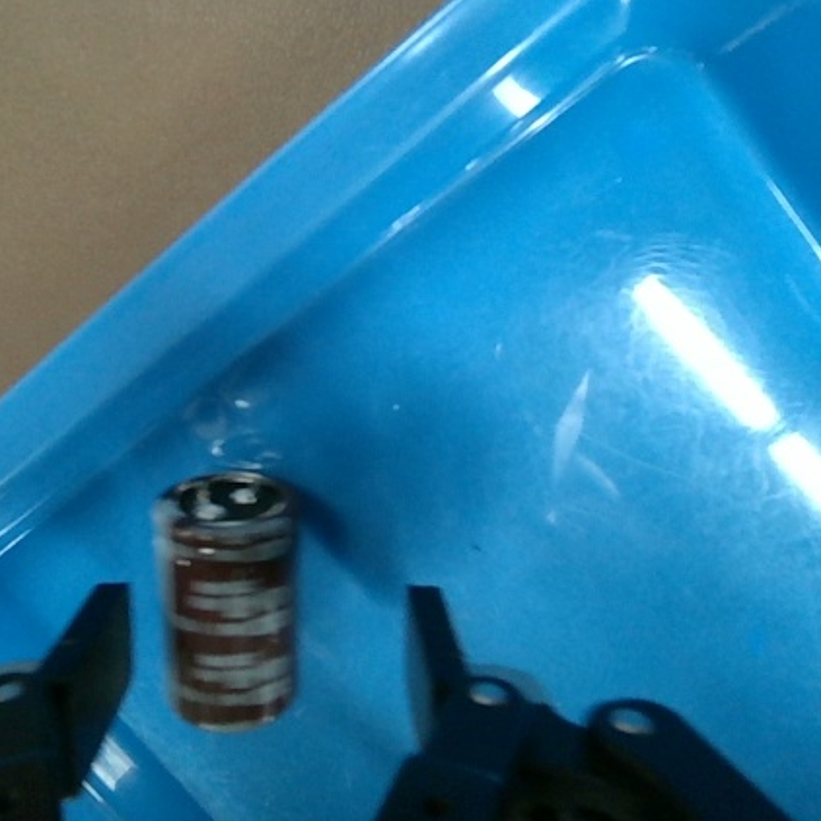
Which direction along each gripper axis, and how far, to get the fingertips on the capacitor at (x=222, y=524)? No need to be exact. Answer: Left by 0.01 m, up by 0.03 m, back by 0.02 m
